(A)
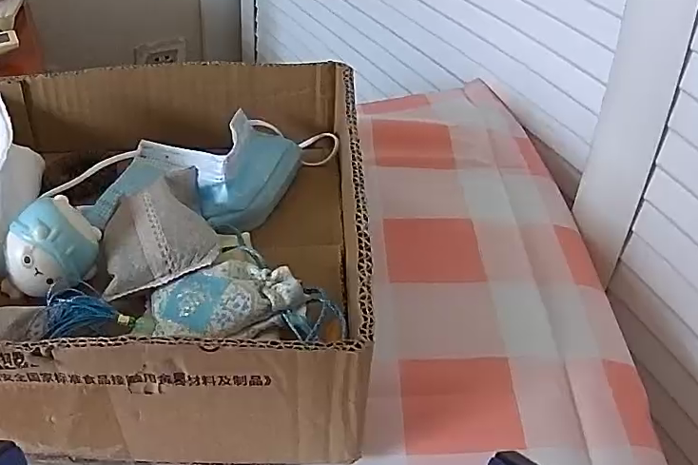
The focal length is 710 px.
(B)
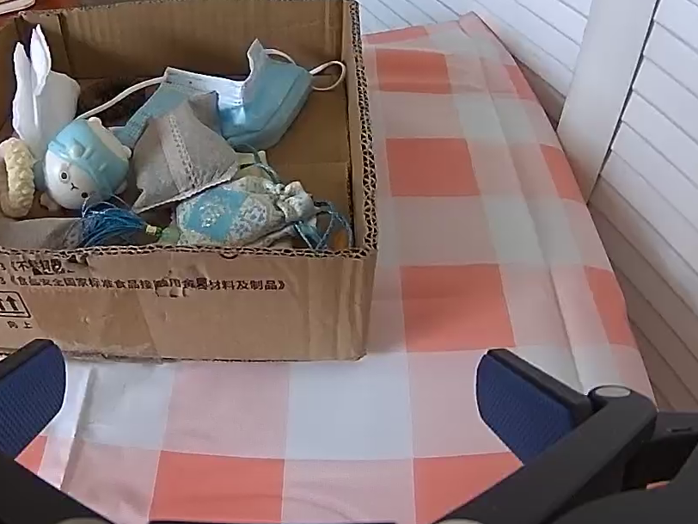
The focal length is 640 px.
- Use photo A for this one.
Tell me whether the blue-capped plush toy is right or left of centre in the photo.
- left
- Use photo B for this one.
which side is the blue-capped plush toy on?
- left
